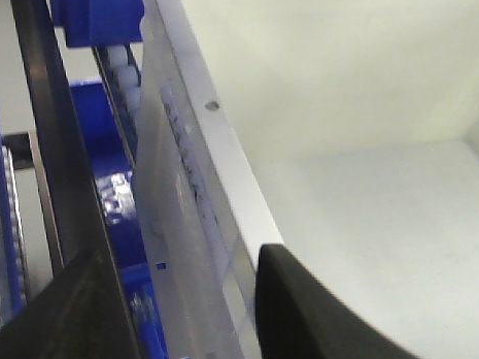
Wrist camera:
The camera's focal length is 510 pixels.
How far apart are the fingertips and the bin at x=360, y=84? 36.5 cm
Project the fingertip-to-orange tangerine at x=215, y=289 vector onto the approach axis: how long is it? not in this picture
